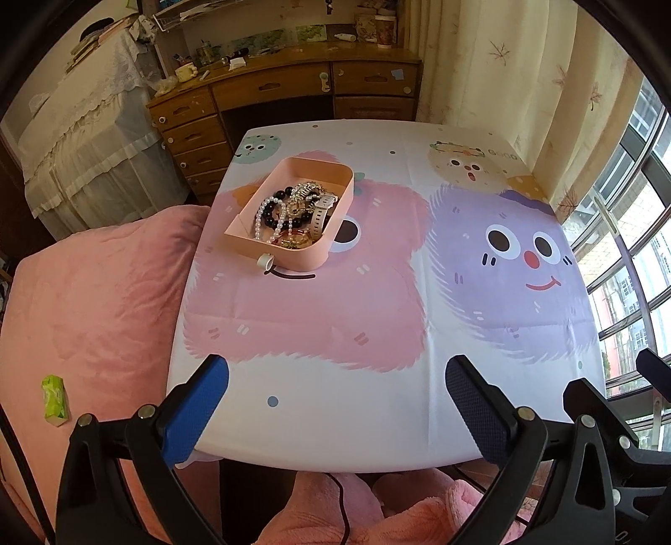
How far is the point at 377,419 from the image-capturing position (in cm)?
25.1

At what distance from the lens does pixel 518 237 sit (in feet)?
1.131

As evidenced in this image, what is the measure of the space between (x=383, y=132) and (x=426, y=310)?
406mm

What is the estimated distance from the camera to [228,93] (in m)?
0.775

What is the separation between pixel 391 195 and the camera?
39.3 cm

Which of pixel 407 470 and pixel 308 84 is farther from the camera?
pixel 308 84

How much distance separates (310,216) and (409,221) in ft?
0.479

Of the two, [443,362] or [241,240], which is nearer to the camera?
[443,362]

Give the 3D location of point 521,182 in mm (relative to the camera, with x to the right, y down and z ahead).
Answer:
(395, -215, 407)

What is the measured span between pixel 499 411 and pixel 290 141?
57.0 cm

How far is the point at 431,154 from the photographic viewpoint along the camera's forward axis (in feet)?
1.458

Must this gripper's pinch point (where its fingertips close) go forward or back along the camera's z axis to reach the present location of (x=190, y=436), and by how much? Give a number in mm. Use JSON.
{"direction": "back", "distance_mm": 61}

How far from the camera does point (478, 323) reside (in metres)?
0.289

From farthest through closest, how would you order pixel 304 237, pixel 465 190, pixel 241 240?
pixel 465 190, pixel 304 237, pixel 241 240

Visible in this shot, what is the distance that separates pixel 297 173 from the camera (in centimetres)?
41.6

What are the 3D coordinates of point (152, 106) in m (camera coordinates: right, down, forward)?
(-0.814, -0.799, 0.730)

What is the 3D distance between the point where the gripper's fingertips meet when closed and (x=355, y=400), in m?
0.163

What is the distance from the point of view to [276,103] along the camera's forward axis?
85.5cm

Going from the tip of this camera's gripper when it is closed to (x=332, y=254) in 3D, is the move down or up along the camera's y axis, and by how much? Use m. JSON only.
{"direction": "up", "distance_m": 0.076}

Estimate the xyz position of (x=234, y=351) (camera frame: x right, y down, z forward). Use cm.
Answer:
(-12.3, 8.3, 29.6)

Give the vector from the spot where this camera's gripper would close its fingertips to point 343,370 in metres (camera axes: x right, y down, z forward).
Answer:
(0.011, 0.062, 0.149)

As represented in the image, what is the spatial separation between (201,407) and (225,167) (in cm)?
133.4

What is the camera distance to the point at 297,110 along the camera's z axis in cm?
89.3

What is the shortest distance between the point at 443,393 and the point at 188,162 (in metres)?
1.407

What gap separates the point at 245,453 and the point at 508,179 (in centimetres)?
64.0

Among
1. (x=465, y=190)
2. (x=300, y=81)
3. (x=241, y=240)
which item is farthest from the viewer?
(x=300, y=81)

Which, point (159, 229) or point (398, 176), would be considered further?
point (159, 229)
